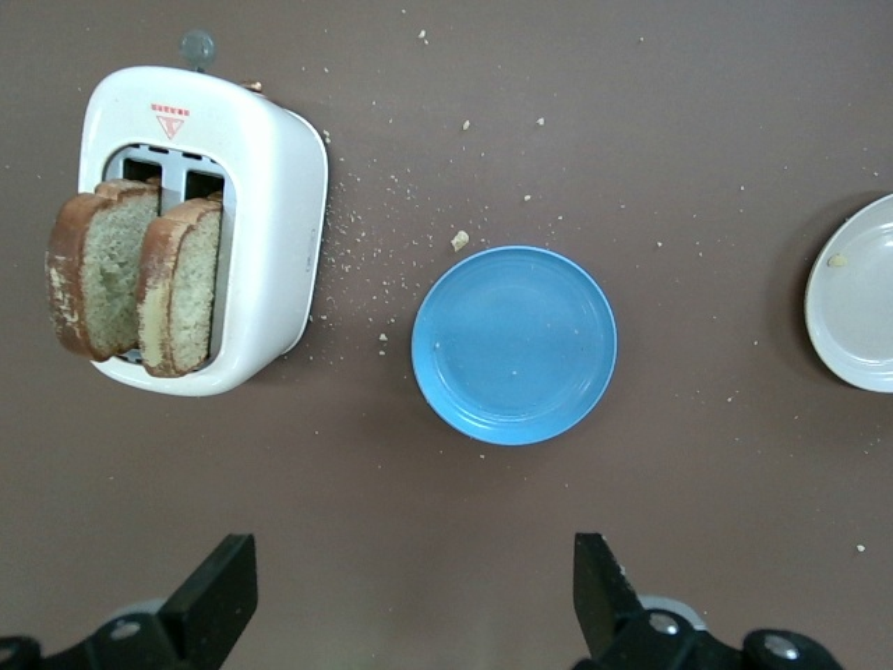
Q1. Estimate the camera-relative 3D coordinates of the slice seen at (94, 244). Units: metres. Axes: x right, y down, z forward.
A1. (-0.203, -0.055, 0.304)

